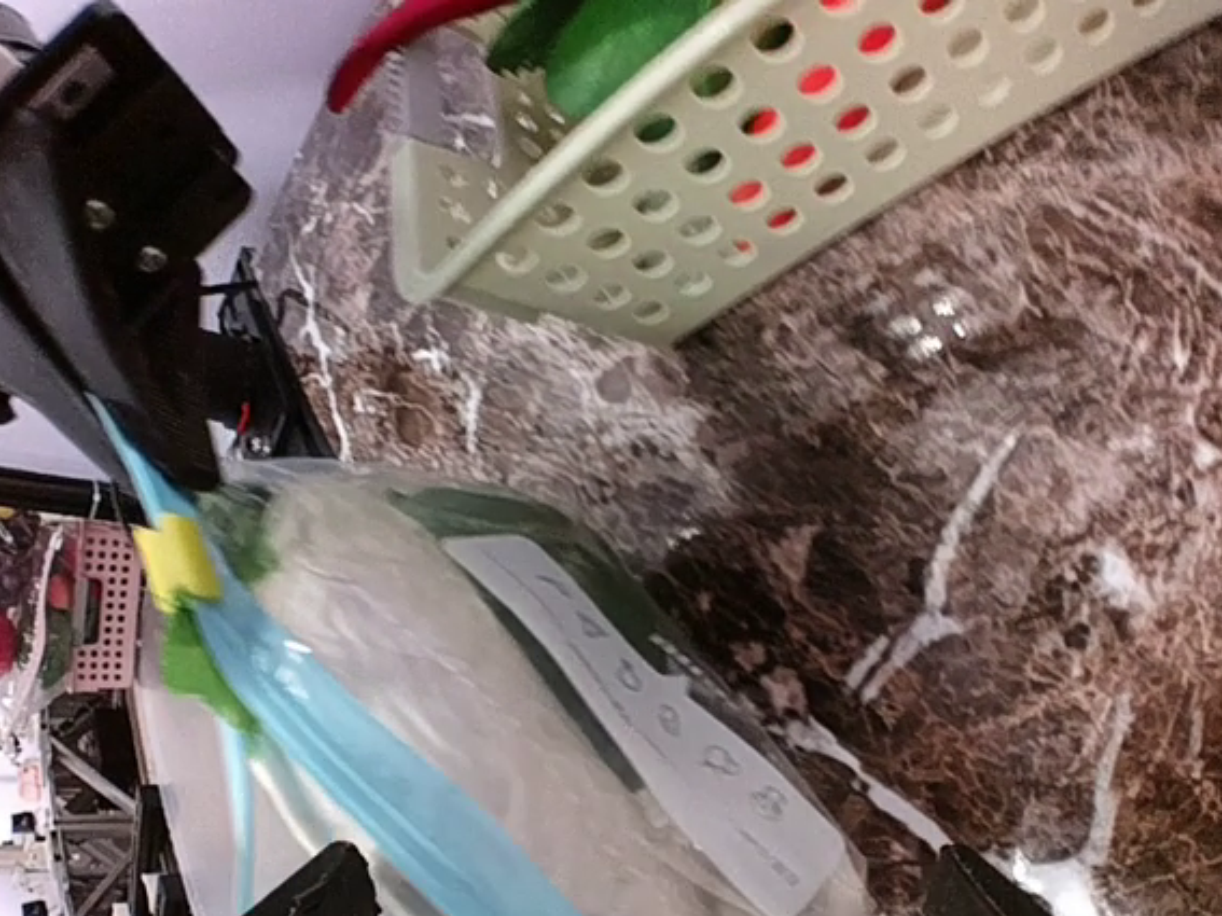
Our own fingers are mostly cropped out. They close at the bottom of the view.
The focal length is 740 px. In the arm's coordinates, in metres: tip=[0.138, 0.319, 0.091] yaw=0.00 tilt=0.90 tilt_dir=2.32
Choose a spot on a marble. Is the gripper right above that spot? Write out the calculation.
Marble: at (992, 496)
Going straight down, the gripper lands at: (650, 893)
Gap right in the picture ≈ 0.027 m
Gap up in the picture ≈ 0.065 m
Picture right, in the arm's axes = (cos(yaw), sin(yaw)) = (cos(0.00), sin(0.00)) = (1.000, 0.000)
Picture up, in the arm's axes = (-sin(yaw), cos(yaw)) = (0.000, 1.000)
Move = gap right × picture right + gap up × picture up = 0.027 × (1.000, 0.000) + 0.065 × (0.000, 1.000) = (0.027, 0.065) m
Target = tip + move = (0.138, 0.319) + (0.027, 0.065) = (0.165, 0.384) m
Distance to move = √(0.027² + 0.065²) = 0.070 m
Lined up (within 0.02 m)? 0.070 ≥ 0.02, so no
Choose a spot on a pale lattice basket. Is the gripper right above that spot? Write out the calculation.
Pale lattice basket: at (789, 117)
Going straight down, the gripper lands at: (650, 893)
Gap right in the picture ≈ 0.011 m
Gap up in the picture ≈ 0.138 m
Picture right, in the arm's axes = (cos(yaw), sin(yaw)) = (cos(0.00), sin(0.00)) = (1.000, 0.000)
Picture up, in the arm's axes = (-sin(yaw), cos(yaw)) = (0.000, 1.000)
Move = gap right × picture right + gap up × picture up = 0.011 × (1.000, 0.000) + 0.138 × (0.000, 1.000) = (0.011, 0.138) m
Target = tip + move = (0.138, 0.319) + (0.011, 0.138) = (0.149, 0.457) m
Distance to move = √(0.011² + 0.138²) = 0.138 m
Lined up (within 0.02 m)? 0.138 ≥ 0.02, so no
